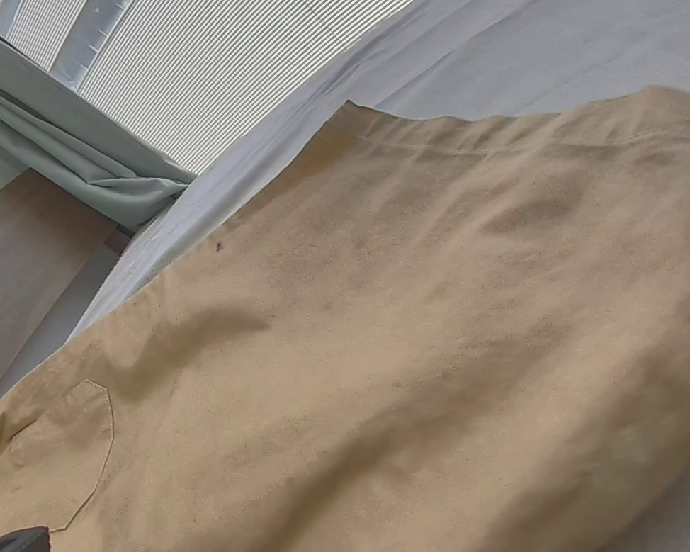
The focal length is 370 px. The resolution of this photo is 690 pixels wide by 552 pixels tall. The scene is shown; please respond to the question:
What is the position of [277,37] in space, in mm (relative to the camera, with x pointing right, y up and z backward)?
(-139, 647, -923)

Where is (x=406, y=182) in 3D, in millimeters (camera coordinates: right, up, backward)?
(28, 42, -172)

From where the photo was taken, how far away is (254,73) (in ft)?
3.186

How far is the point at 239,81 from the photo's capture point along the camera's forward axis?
0.978 metres

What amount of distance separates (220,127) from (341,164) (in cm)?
98.4

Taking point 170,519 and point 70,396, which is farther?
point 70,396

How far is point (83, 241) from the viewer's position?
3.305ft

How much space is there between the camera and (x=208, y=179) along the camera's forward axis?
82.6 centimetres

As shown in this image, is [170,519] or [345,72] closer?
[170,519]

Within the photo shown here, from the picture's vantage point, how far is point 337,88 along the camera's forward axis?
1.652ft

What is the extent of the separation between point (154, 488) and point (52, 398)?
212 millimetres

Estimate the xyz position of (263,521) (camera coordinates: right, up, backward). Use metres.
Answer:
(-0.016, -0.055, -0.071)

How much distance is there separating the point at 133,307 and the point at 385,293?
0.199 metres

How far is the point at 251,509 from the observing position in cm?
7.3

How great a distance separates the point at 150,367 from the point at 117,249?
3.731 feet

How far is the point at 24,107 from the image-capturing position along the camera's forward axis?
2.667ft

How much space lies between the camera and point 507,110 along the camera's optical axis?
18.0 centimetres

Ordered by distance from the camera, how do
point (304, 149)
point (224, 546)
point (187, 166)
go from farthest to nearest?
point (187, 166), point (304, 149), point (224, 546)

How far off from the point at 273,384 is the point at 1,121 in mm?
1345

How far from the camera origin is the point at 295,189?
0.236 meters

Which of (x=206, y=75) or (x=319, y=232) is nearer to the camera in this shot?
(x=319, y=232)

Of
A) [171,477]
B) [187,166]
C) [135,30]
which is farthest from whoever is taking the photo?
[187,166]

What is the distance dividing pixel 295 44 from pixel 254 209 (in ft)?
2.959
